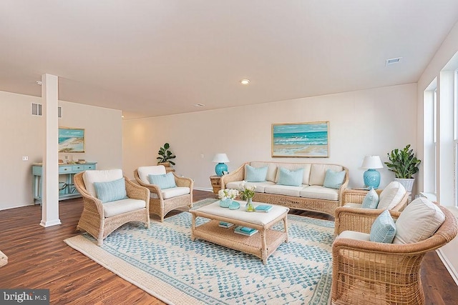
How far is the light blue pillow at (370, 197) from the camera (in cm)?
278.7
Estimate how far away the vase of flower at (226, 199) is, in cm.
318.6
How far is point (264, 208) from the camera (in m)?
2.945
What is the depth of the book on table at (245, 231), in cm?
287.9
